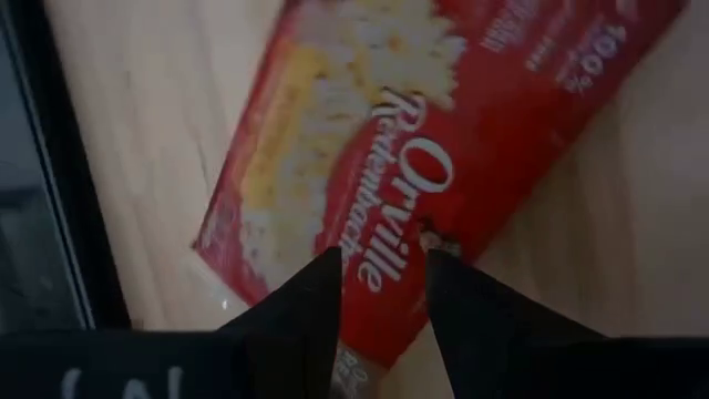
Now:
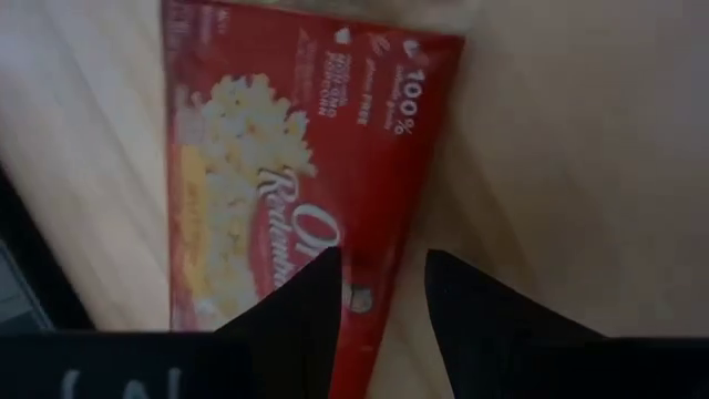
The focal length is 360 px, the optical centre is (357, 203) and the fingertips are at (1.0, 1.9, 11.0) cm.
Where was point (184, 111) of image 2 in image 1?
[313, 5]
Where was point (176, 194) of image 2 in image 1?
[268, 92]
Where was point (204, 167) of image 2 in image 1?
[316, 71]
